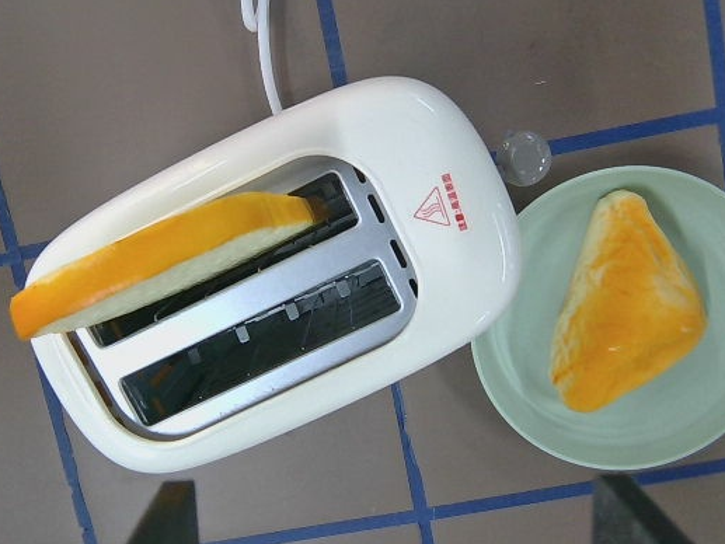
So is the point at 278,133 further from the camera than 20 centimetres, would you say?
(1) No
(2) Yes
2

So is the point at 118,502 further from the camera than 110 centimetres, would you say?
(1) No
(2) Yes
1

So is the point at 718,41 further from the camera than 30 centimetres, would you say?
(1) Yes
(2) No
1

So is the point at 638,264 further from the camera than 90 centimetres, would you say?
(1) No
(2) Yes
1

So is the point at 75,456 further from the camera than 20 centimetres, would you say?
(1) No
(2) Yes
2

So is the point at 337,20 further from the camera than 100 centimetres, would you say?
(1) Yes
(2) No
2

